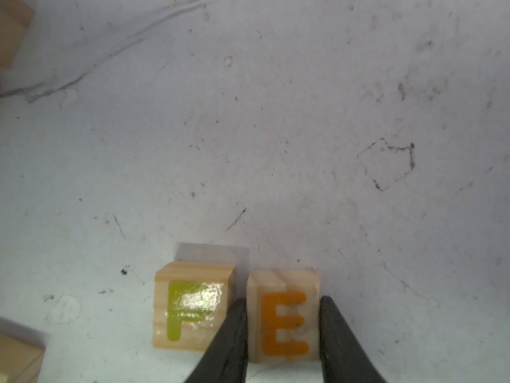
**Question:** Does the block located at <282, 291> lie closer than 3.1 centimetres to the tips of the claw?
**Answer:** Yes.

